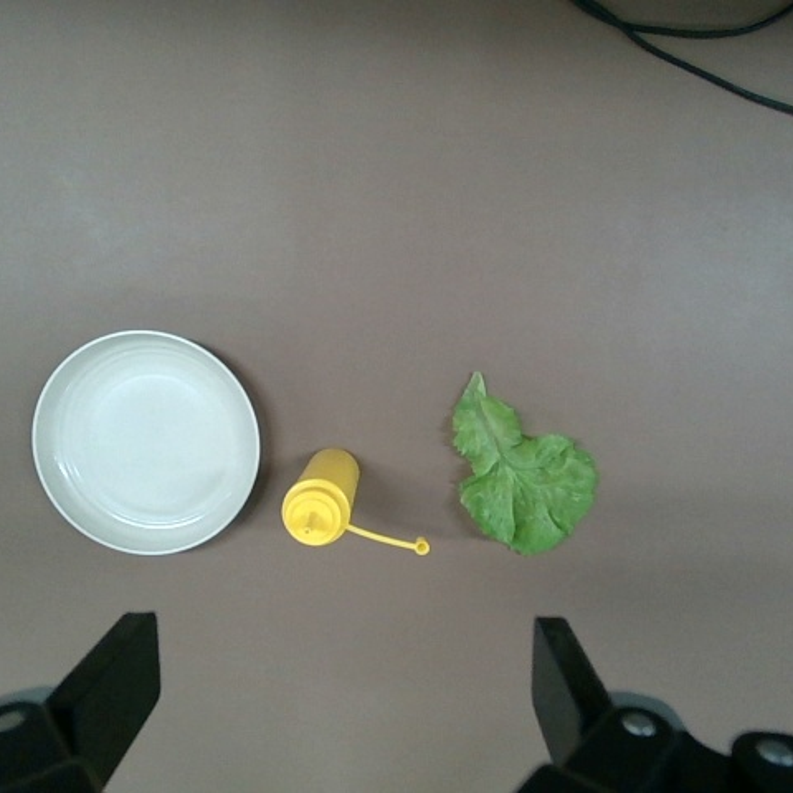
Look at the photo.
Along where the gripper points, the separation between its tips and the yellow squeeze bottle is 26 cm.
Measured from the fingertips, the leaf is 42 cm away.
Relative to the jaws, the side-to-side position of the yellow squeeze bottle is 4 cm to the left.
